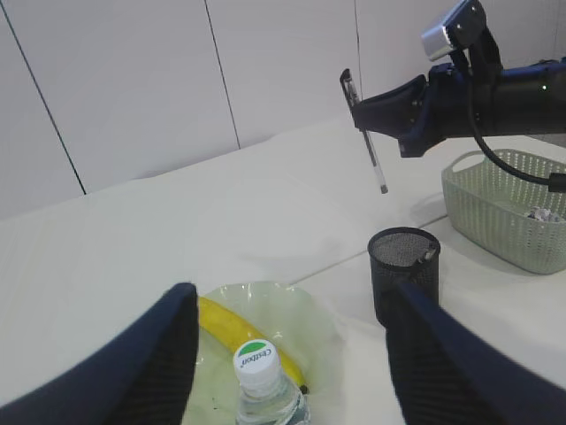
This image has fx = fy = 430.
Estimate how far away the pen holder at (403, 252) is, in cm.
48.2
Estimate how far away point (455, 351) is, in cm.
8.3
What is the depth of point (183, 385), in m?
0.106
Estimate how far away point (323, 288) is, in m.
0.618
